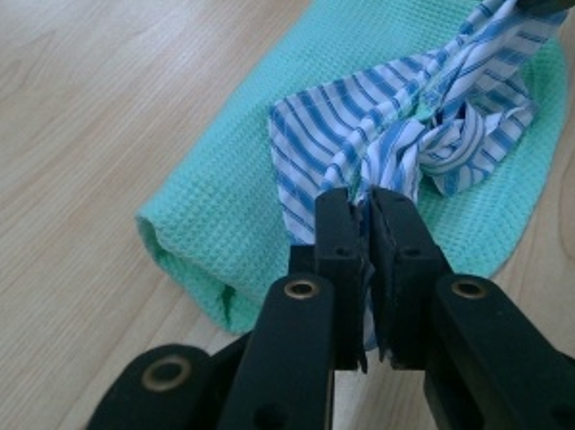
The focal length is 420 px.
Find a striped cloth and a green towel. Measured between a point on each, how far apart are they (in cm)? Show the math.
Striped cloth: pixel (427, 116), depth ≈ 12.8 cm
Green towel: pixel (385, 14), depth ≈ 18.5 cm
Difference in the image plane ≈ 5.7 cm
Depth difference = 18.5 - 12.8 = 5.7 cm
Total distance = sqrt(difference in the image plane^2 + depth difference^2) = sqrt(5.7^2 + 5.7^2) = 8.1 cm
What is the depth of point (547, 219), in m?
0.15
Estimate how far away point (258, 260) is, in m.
0.13
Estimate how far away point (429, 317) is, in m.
0.08
